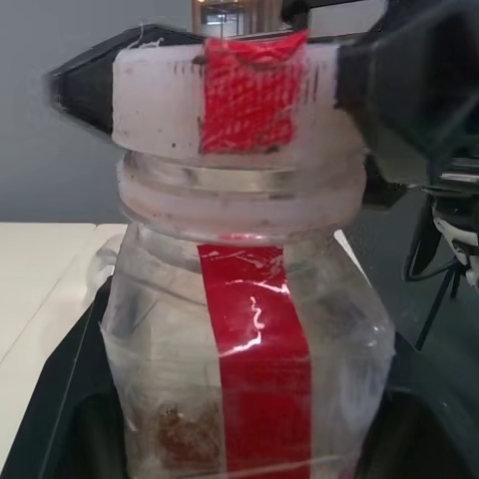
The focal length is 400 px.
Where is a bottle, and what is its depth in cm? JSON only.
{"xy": [217, 248], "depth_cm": 6.1}
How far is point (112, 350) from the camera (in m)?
0.06
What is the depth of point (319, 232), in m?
0.06
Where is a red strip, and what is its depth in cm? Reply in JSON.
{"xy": [260, 117], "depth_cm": 5.7}
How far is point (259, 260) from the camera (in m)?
0.06
